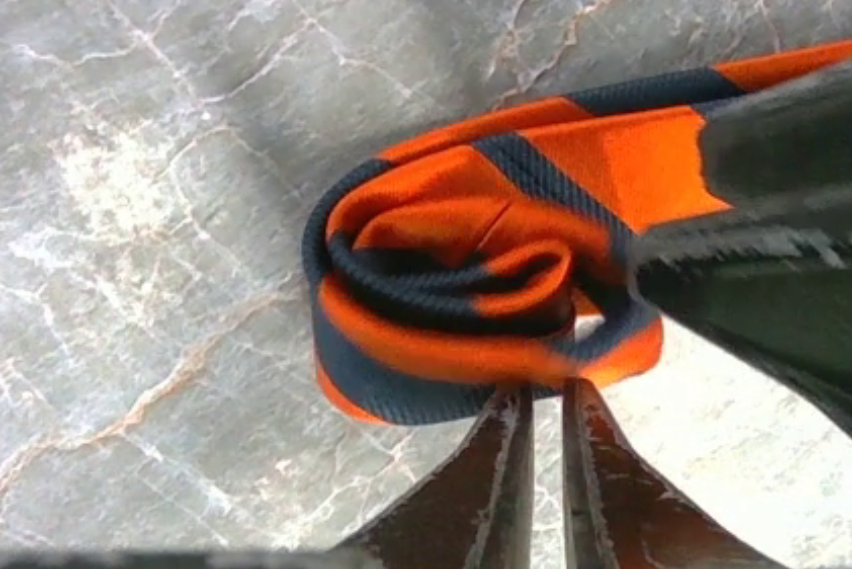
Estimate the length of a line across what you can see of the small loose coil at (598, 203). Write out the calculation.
Real span ≈ 5.0 cm
Edge pixels: (574, 93), (637, 374)
Span in pixels = √((637 - 574)² + (374 - 93)²) = 288 px
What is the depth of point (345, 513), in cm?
17.0
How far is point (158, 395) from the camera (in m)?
0.154
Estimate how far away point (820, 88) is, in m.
0.108
